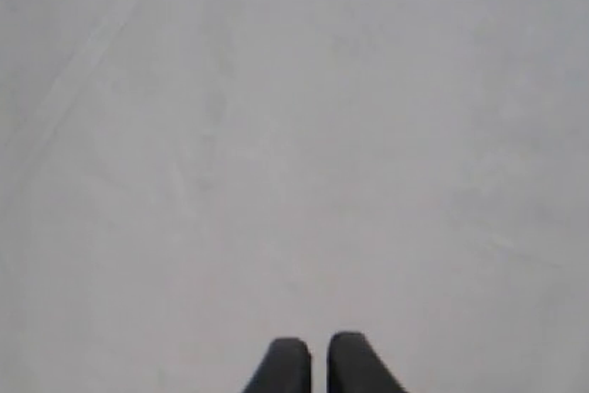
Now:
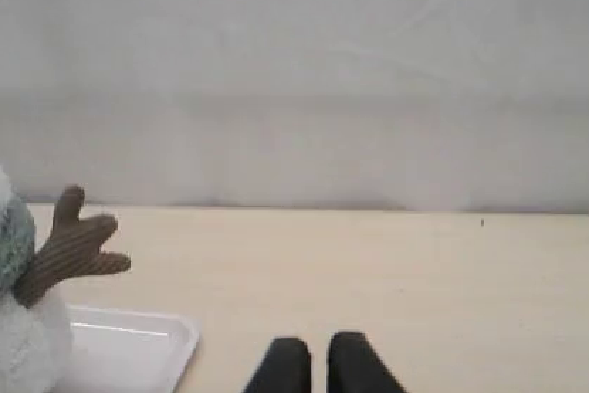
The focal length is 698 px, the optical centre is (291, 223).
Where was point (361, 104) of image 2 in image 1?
out of view
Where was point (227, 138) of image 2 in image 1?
out of view
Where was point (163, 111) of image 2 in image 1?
out of view
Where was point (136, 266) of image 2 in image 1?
out of view
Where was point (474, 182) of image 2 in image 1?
out of view
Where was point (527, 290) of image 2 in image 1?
out of view
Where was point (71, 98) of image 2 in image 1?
out of view
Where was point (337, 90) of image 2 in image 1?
out of view
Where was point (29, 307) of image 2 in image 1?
out of view
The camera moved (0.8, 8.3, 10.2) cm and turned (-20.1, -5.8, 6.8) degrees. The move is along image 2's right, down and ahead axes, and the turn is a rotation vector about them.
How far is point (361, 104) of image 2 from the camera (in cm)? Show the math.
Match in image 1: out of view, so can't triangulate
Depth ≈ 67.5 cm
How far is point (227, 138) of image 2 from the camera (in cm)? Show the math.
Match in image 1: out of view, so can't triangulate
Depth ≈ 70.0 cm
